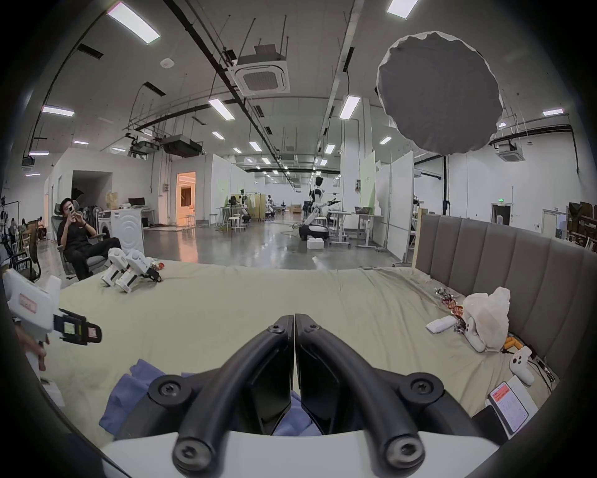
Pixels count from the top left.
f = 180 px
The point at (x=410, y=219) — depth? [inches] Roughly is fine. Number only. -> 89
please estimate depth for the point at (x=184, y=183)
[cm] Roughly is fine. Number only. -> 618
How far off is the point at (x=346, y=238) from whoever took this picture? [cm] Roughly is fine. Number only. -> 444
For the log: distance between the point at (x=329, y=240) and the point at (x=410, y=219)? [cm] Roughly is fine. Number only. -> 196
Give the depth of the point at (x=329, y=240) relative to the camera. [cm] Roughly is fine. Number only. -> 396
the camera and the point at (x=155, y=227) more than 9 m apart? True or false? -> False.
